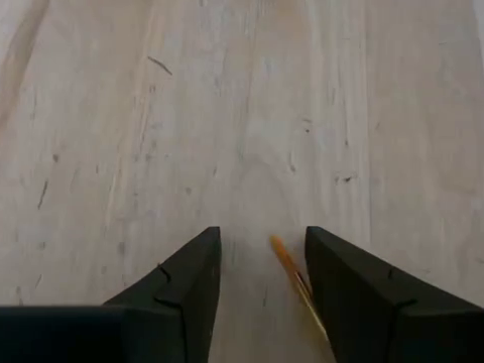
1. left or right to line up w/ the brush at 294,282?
right
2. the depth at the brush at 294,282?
4.2 in
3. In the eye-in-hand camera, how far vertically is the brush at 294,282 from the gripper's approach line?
0.5 in down
